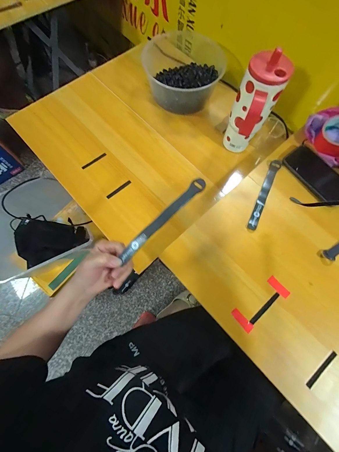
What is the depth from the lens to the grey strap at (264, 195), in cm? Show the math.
Edges: (277, 160), (249, 230)
True size across the view ≈ 18.0 cm
Size in the image = √((277 − 249)² + (230 − 160)²) = 75 px
Focal length ≈ 210 px
Distance from the camera = focal length × true size ÷ size in the image = 210 × 18.0 ÷ 75 = 50.4 cm
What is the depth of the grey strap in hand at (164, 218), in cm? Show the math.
Edges: (121, 261), (203, 180)
True size across the view ≈ 19.3 cm
Size in the image = √((203 − 121)² + (261 − 180)²) = 115 px
Distance from the camera = focal length × true size ÷ size in the image = 210 × 19.3 ÷ 115 = 35.2 cm
